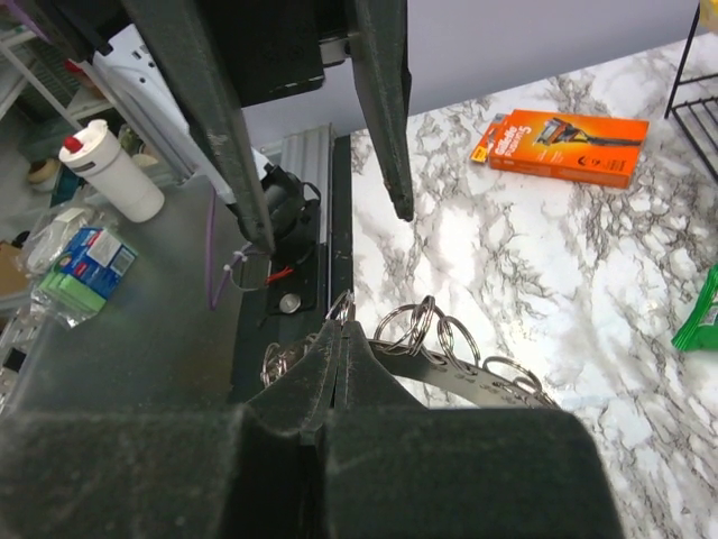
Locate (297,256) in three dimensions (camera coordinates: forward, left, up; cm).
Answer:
(61.0, 8.9, 2.1)

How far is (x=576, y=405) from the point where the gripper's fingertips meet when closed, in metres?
0.356

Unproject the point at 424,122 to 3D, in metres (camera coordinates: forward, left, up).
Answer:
(0.728, -0.104, 0.246)

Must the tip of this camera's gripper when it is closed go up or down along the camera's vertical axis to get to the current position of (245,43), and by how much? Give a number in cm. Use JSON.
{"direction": "up", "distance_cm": 10.5}

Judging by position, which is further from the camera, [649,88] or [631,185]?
[649,88]

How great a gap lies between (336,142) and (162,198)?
1.123ft

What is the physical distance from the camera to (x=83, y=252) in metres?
0.674

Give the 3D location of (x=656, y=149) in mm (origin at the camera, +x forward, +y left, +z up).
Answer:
(556, -377, 156)

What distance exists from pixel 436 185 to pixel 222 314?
14.00 inches

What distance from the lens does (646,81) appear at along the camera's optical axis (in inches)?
24.81

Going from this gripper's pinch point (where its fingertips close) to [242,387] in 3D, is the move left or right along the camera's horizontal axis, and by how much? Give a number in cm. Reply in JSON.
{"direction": "left", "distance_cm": 13.9}

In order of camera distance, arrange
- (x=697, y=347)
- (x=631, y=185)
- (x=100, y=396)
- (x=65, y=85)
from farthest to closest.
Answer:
(x=65, y=85), (x=100, y=396), (x=631, y=185), (x=697, y=347)

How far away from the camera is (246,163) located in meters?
0.136

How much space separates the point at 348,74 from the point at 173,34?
25.93 inches

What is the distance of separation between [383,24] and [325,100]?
0.677 m

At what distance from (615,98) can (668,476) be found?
0.511m

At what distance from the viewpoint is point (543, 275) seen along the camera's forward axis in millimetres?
505

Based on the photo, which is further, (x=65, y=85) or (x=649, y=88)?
(x=65, y=85)

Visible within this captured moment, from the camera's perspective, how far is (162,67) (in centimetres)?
12.6

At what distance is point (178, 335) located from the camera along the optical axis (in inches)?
24.39

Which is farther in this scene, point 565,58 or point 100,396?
point 565,58

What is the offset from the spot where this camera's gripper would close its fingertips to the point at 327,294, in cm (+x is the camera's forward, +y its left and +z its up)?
(43.5, 4.0, -1.1)

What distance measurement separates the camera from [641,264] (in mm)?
476

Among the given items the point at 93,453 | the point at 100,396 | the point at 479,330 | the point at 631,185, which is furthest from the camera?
the point at 100,396

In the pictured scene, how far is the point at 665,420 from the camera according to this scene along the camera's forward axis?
38.7 cm

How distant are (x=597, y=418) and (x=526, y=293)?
14.8 centimetres

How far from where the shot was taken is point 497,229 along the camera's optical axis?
0.561 m
